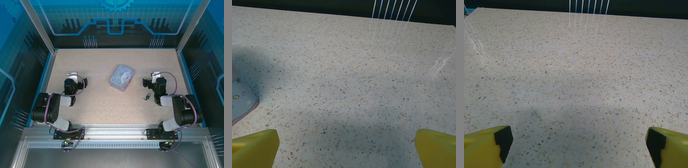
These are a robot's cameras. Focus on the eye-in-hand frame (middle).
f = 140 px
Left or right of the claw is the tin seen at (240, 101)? Left.
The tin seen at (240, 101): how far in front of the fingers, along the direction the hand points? 7.1 centimetres.
